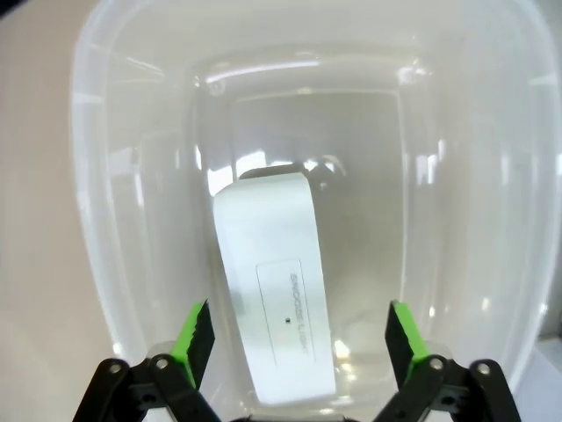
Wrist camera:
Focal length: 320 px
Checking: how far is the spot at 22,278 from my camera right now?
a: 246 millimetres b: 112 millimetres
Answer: a
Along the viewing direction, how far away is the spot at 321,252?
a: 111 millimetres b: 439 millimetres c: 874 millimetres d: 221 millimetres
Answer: d
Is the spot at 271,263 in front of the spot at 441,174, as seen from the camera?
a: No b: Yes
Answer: b
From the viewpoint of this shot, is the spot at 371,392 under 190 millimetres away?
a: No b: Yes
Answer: a
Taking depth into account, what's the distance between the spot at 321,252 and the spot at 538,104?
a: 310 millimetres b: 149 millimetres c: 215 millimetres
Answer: c
